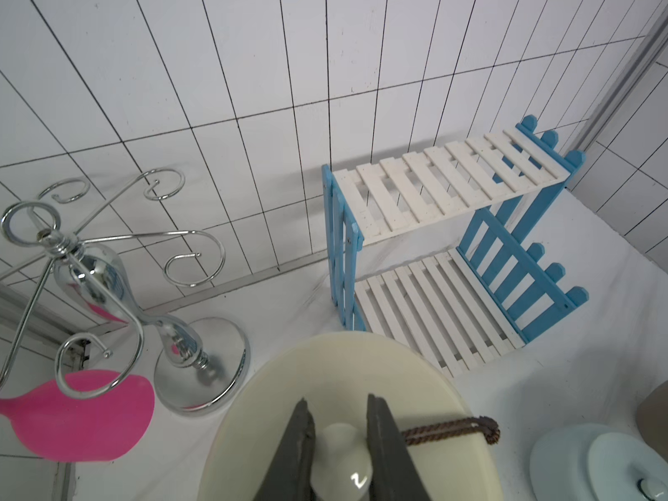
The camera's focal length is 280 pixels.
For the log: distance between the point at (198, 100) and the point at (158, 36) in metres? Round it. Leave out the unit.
0.07
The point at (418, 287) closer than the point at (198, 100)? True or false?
false
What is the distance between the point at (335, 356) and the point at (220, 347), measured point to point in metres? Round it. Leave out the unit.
0.40
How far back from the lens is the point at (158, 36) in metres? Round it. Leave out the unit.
0.29
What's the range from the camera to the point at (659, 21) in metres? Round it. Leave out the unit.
0.50
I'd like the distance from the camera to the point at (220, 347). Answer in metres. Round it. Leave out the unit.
0.46
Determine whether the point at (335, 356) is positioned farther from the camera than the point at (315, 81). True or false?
false
